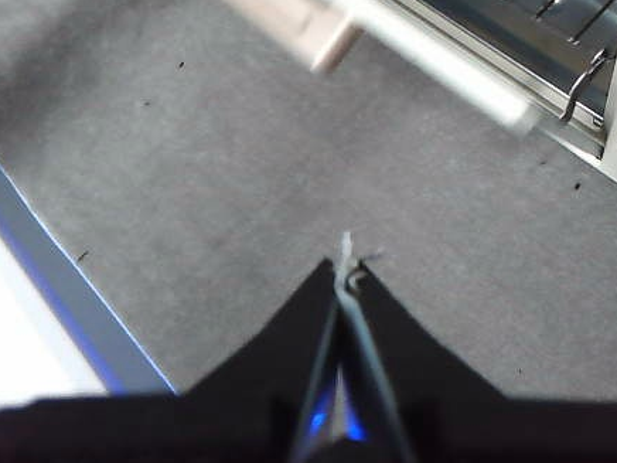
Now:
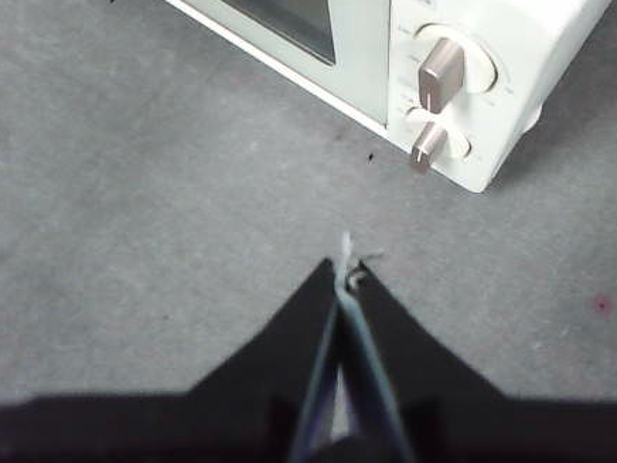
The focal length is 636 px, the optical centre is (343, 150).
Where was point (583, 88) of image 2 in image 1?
out of view
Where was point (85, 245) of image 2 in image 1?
[289, 241]
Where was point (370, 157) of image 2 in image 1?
[576, 187]
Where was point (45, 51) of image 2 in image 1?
[269, 60]
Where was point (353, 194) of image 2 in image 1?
[554, 223]
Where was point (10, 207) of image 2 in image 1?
[229, 198]
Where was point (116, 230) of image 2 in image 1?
[318, 230]
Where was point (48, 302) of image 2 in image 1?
[254, 289]
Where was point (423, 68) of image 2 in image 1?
out of view
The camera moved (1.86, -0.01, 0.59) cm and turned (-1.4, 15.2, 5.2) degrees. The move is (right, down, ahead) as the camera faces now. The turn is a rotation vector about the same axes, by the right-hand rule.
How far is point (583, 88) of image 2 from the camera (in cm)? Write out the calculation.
Match in image 1: out of view, so can't triangulate
Depth by eye: about 41.4 cm
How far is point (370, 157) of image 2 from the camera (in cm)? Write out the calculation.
Match in image 1: (576, 187)
Lens distortion: small
Without the rotation = (576, 187) rotated by (1.4, -15.2, -5.2) degrees = (399, 157)
Parallax in x = 399 - 370 = 29 px
Pixels from centre = 399 - 343 = 56 px
Depth = (focal length * move right - pixels from centre * move ahead) / parallax = (636 * 1.86 - 56 * 0.59) / 29 = (1182.96 - 33.04) / 29 = 1149.92 / 29 = 39.7 cm
